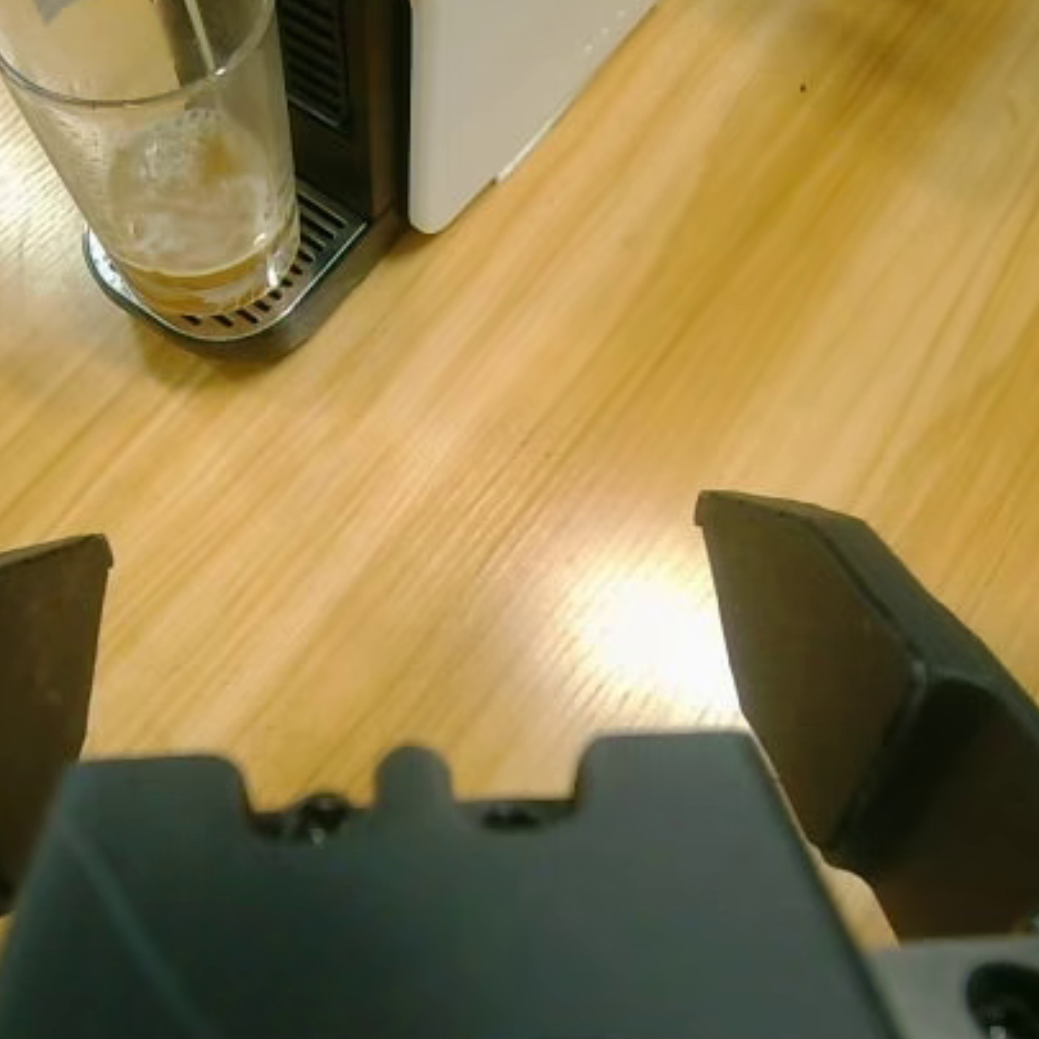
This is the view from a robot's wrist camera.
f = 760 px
**Question:** How wide is the coffee where the fingers would close on it? Use cm. Number only.
**Answer:** 5.4

**Question:** How far into the scene is the coffee, counting from the camera? Use cm. Number only.
**Answer:** 22.4

